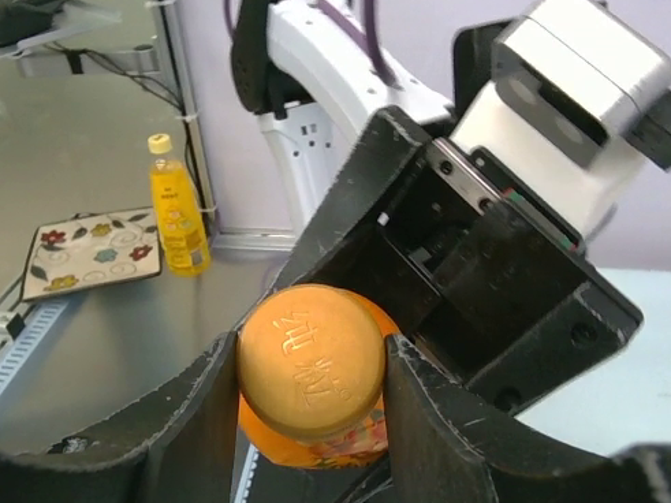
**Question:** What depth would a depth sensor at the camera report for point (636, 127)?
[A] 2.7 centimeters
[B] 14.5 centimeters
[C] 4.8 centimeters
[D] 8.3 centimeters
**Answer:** [B] 14.5 centimeters

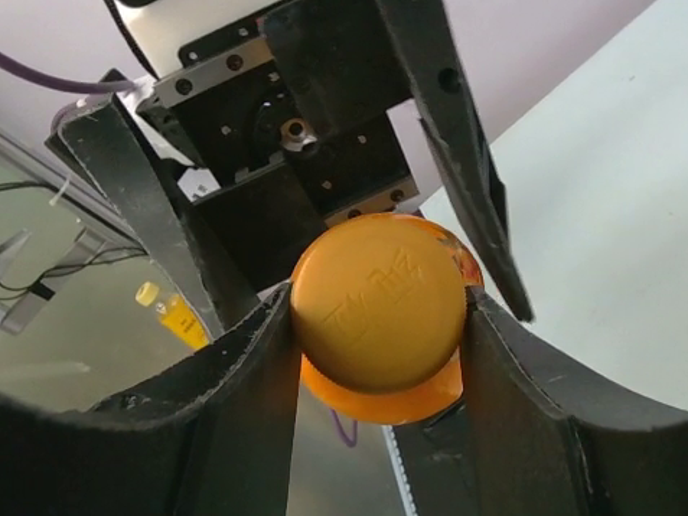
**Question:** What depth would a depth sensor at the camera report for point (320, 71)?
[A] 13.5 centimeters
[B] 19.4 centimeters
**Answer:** [B] 19.4 centimeters

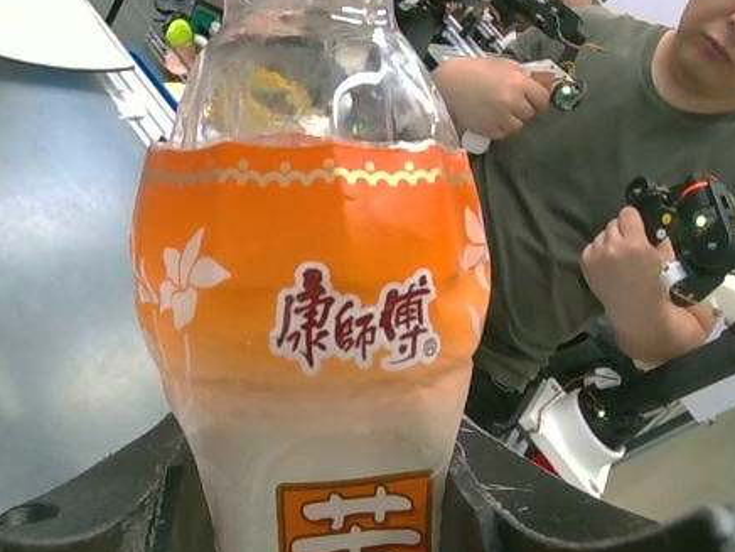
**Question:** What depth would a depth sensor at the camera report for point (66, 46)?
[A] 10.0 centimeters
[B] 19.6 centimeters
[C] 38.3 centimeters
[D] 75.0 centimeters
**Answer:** [D] 75.0 centimeters

